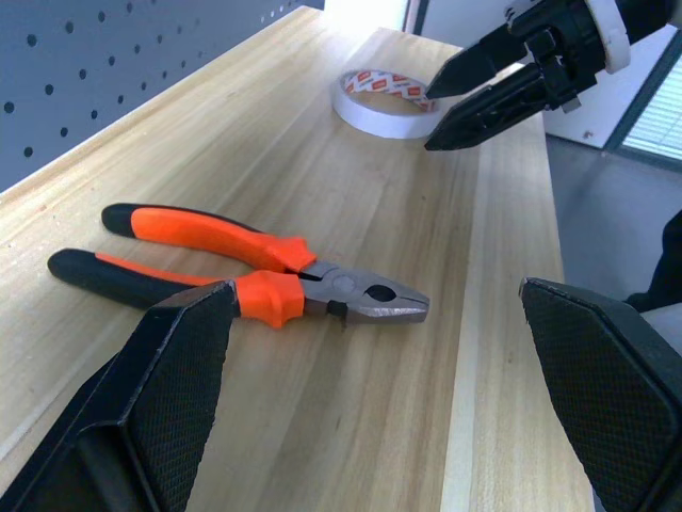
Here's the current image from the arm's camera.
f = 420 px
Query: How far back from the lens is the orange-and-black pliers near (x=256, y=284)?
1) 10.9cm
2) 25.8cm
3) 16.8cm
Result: 3
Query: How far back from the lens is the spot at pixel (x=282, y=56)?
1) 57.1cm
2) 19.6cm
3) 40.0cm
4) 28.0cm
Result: 3
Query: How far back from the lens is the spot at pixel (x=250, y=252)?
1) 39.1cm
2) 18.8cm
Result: 2
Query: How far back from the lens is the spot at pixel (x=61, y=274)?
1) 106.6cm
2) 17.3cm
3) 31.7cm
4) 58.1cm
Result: 2
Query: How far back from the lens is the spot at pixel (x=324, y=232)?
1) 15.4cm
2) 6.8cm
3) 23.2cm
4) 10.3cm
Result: 3
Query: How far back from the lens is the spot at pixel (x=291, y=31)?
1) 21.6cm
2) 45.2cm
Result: 2
